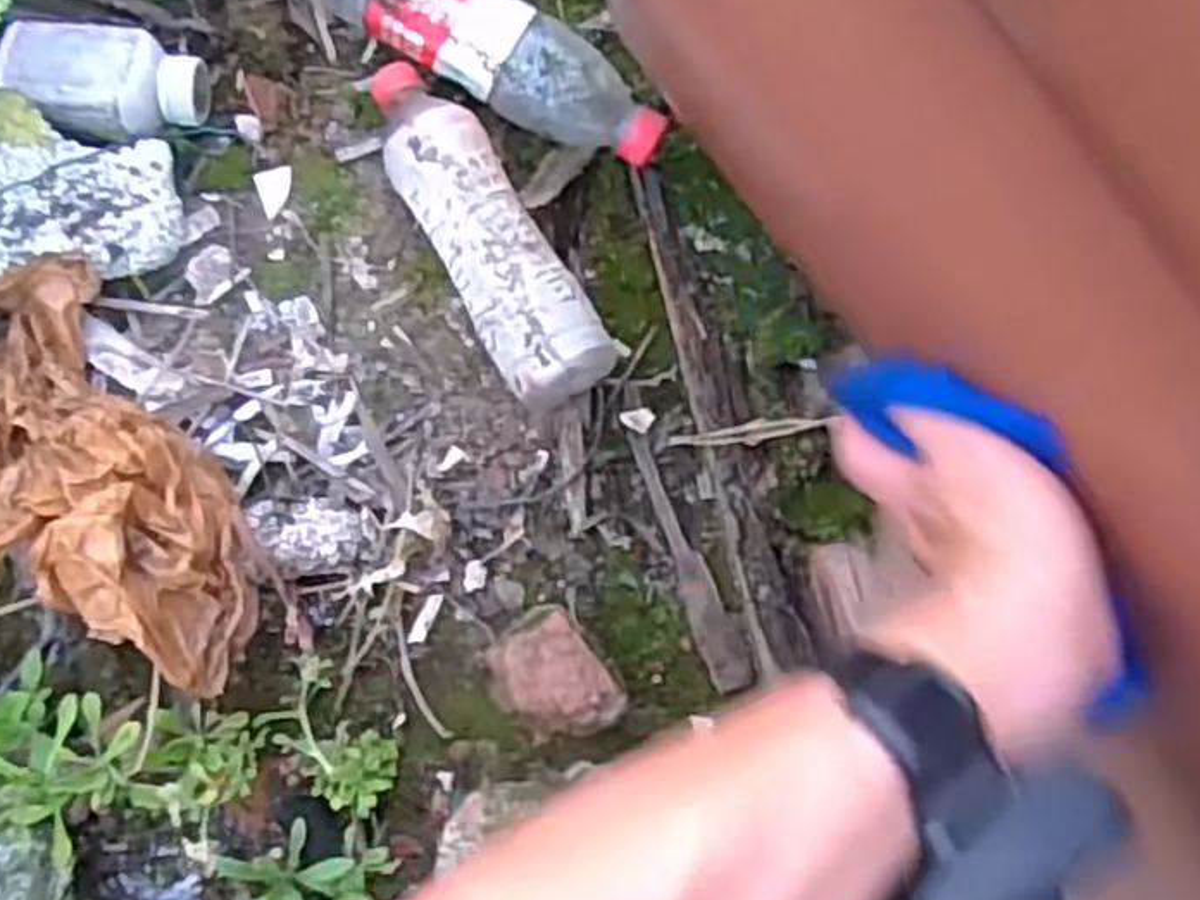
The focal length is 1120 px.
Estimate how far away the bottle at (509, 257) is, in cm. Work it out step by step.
Endpoints: (382, 69), (579, 395)
Physical size ≈ 22.7 cm
Size in pixels = √((579 - 382)² + (395 - 69)²) = 381 px
Depth = focal length × physical size / size in pixels = 1120 × 22.7 / 381 = 66.7 cm
